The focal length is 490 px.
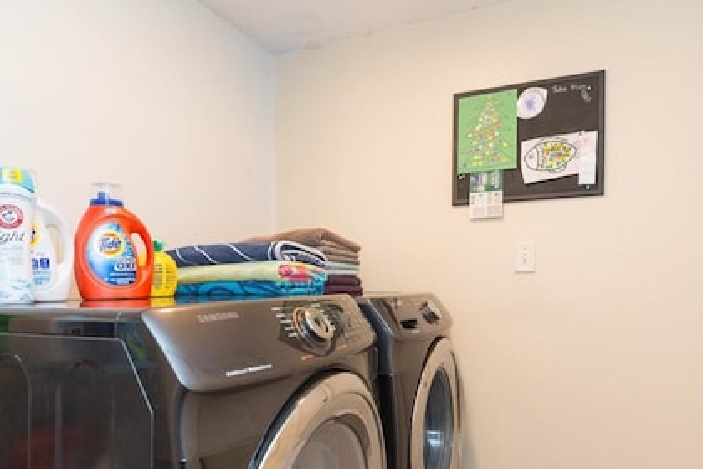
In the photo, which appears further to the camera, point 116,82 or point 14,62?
point 116,82

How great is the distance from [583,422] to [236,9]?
79.6 inches

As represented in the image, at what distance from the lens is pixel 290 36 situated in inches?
87.6

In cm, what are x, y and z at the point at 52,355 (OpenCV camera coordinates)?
(-44, 18, 73)

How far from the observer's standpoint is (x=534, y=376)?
5.86ft

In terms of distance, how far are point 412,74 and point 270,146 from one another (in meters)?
0.72

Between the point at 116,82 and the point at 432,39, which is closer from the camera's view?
the point at 116,82

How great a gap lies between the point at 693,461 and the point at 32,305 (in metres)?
1.94

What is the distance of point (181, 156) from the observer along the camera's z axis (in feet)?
6.03

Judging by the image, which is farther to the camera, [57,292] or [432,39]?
[432,39]

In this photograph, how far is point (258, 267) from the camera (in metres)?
1.24

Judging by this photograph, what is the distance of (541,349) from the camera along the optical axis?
1785 millimetres

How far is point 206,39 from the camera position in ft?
6.57

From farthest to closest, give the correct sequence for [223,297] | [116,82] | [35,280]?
[116,82] > [223,297] > [35,280]

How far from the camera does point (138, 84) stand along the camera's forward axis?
5.51 feet

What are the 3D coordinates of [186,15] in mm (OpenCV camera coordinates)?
(-599, -787, 1905)

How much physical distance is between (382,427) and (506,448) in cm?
93

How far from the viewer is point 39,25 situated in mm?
1398

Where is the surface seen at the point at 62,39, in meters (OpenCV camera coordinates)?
(-0.80, -0.54, 1.46)

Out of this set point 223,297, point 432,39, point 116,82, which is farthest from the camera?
point 432,39

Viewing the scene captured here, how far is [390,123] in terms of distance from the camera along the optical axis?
2125 mm

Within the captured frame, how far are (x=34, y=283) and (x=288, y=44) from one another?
163 cm

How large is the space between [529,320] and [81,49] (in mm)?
1704
